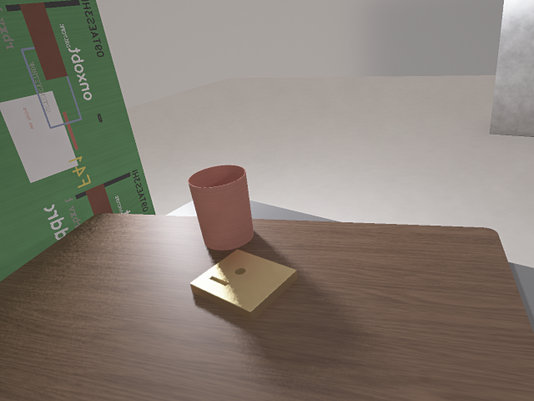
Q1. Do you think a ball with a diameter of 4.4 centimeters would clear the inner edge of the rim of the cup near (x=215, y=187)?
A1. yep

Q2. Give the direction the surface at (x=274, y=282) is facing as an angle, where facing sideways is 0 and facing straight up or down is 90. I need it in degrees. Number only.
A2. 89

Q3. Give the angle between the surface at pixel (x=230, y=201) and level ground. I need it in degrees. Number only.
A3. 88

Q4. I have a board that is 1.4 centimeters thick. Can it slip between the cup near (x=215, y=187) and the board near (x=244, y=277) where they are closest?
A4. yep

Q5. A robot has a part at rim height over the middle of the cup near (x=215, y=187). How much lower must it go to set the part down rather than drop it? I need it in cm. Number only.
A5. 9.8

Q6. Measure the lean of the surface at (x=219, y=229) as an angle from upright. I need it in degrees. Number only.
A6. 2

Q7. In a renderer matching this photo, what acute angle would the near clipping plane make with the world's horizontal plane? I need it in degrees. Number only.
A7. 65

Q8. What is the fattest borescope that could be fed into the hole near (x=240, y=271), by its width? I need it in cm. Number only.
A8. 1.4

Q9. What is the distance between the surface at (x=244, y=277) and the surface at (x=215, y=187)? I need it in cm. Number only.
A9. 12.7

